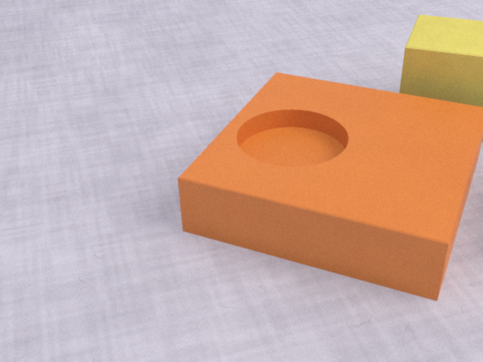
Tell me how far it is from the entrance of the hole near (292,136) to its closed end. 0.9 cm.
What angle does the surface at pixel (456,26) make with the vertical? 90 deg.
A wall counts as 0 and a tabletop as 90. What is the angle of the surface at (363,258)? 0 deg.
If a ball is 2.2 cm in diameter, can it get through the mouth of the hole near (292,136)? Yes.
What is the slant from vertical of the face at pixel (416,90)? 0 deg.
